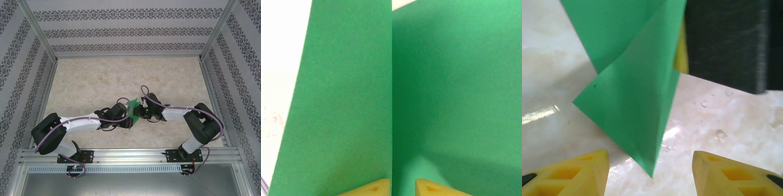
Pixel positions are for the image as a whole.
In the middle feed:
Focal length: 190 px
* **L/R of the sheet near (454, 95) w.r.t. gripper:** Right.
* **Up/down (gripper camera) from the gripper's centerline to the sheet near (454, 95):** Up.
